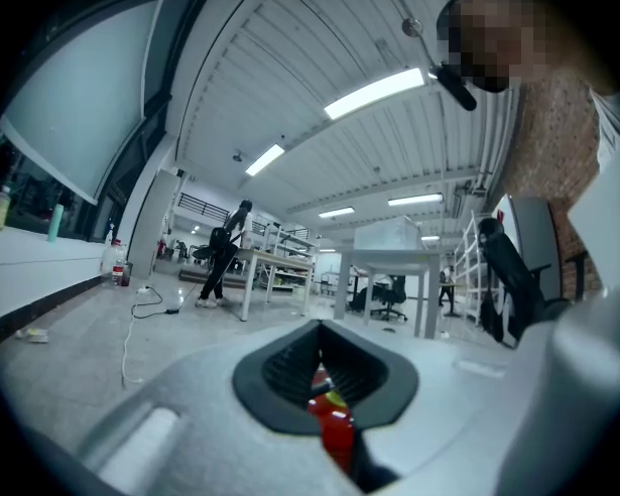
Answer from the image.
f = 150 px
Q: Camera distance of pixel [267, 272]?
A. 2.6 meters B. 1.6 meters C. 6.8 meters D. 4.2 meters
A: D
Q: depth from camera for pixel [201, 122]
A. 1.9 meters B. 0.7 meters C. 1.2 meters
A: A
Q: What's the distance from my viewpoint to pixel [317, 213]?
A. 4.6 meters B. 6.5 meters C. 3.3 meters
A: A
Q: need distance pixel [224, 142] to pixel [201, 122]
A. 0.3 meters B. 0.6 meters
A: B
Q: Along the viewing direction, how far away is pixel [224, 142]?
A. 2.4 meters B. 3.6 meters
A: A
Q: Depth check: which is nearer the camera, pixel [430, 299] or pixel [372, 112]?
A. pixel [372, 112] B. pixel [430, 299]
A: B
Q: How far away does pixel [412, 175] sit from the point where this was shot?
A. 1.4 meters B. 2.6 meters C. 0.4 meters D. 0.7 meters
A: B
